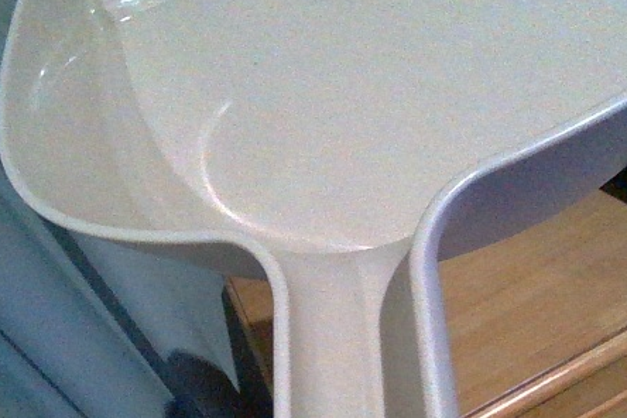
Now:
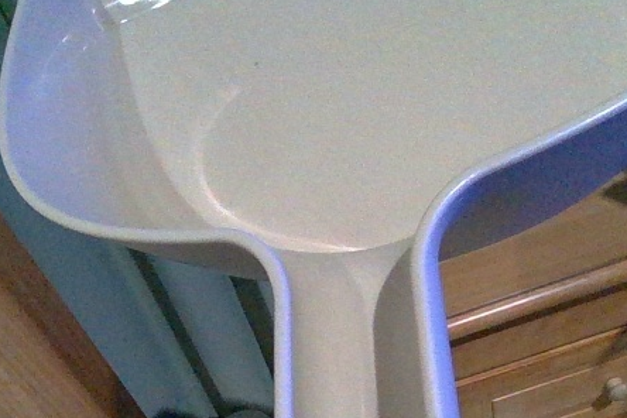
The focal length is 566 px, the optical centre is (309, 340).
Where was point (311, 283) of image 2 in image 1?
moved
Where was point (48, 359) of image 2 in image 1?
out of view
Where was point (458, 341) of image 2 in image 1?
out of view
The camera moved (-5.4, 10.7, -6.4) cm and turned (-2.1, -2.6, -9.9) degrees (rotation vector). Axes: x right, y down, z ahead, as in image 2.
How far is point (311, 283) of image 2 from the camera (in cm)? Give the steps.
Same point in image 1: it moved, so can't triangulate
Depth by eye: about 10.6 cm
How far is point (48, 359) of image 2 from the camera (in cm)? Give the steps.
Same point in image 1: out of view, so can't triangulate
Depth by eye: about 39.9 cm
